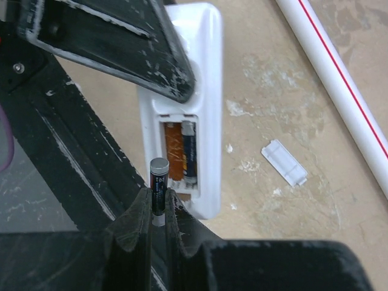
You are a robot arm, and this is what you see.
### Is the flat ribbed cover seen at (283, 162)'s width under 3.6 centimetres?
Yes

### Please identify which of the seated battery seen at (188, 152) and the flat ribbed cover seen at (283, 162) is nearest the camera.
seated battery

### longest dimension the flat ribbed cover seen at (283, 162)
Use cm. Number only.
6.0

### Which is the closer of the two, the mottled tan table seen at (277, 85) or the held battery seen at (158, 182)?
held battery

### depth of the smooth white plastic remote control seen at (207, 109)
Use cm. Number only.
14.2

